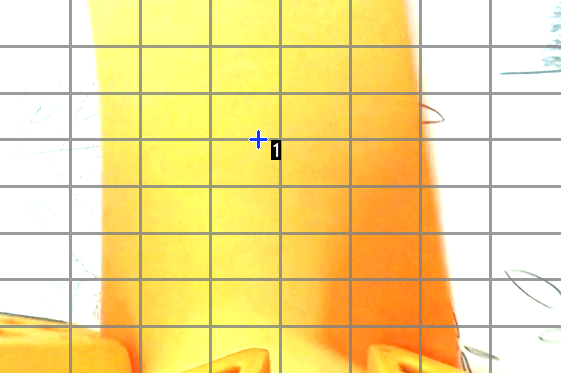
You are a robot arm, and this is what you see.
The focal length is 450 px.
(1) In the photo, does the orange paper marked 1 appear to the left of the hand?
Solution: yes
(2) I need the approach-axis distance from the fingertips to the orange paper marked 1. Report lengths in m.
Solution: 0.029 m or so.
